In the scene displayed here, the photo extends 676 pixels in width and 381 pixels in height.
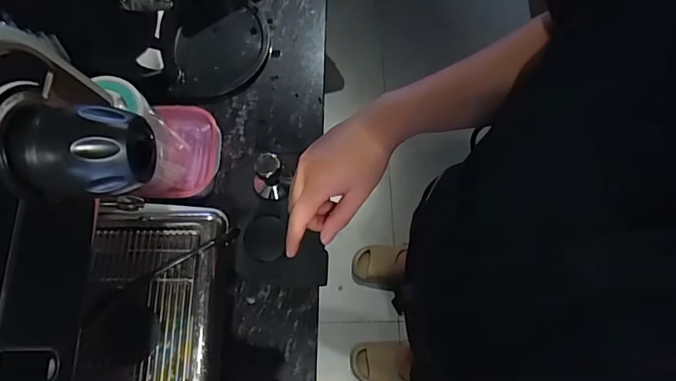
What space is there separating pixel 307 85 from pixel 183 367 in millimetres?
476

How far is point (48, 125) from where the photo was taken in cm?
21.1

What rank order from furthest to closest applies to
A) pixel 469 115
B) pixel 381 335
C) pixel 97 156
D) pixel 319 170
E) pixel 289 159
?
1. pixel 381 335
2. pixel 289 159
3. pixel 469 115
4. pixel 319 170
5. pixel 97 156

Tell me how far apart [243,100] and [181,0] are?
0.202m

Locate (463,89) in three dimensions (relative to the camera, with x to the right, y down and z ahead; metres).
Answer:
(0.113, -0.091, 0.416)

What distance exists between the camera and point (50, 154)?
207mm

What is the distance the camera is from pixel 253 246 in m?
0.636

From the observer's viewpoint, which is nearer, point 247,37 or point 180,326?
point 180,326

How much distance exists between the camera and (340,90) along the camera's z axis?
169.0 centimetres

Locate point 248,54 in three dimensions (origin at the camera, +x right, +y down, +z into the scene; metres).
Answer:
(-0.152, -0.231, 0.775)

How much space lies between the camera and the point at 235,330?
2.071 ft

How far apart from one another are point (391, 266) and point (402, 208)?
0.623 ft

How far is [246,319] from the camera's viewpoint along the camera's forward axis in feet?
2.076

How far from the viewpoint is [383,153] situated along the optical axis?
402mm

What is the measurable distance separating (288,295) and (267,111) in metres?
0.293

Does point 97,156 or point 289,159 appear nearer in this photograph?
point 97,156

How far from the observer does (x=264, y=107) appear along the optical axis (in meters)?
0.741

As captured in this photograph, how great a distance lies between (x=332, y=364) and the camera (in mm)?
1383

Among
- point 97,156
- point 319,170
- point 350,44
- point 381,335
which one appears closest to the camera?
point 97,156

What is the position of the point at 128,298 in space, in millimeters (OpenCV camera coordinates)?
(-210, 108, 455)

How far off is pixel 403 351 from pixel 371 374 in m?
0.115
